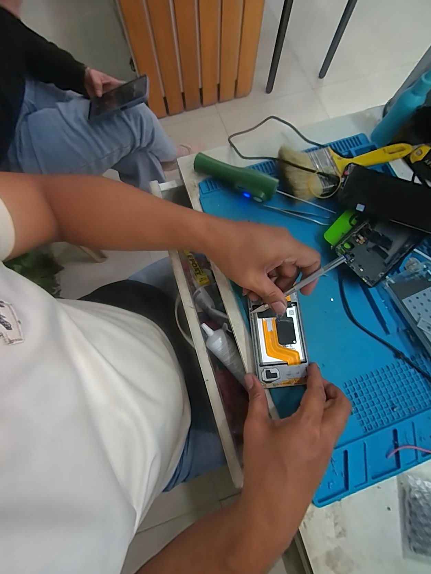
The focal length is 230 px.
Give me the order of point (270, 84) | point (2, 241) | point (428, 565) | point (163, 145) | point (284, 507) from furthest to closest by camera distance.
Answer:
point (270, 84), point (163, 145), point (428, 565), point (2, 241), point (284, 507)

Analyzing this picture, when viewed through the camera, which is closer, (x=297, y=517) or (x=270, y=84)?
(x=297, y=517)

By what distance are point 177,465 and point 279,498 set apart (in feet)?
0.955

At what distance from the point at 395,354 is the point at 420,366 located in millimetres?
35

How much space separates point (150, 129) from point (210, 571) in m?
0.862

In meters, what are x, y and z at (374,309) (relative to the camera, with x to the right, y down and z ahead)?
(0.233, 0.032, 0.335)

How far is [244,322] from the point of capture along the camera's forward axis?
0.333 meters

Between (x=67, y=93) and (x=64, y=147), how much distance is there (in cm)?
17.7

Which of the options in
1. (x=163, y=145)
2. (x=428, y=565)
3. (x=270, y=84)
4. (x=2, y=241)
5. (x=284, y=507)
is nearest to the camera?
(x=284, y=507)

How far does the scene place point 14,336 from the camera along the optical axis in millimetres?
186

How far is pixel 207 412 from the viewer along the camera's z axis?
1.559ft

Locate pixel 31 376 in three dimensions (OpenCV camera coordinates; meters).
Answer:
(-0.147, 0.071, 0.183)

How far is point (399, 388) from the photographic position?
31.3cm

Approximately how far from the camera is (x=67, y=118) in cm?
58.0

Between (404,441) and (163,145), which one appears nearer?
(404,441)

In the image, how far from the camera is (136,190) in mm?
296

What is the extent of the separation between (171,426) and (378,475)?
27.0cm

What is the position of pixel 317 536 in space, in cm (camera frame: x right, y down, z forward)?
(12.3, 30.0, 27.6)

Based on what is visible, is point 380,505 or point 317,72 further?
point 317,72

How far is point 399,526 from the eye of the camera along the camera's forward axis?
278 mm

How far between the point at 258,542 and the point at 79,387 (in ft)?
0.713

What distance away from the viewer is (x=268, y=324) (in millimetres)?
321

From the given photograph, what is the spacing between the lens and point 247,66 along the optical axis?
1.235m
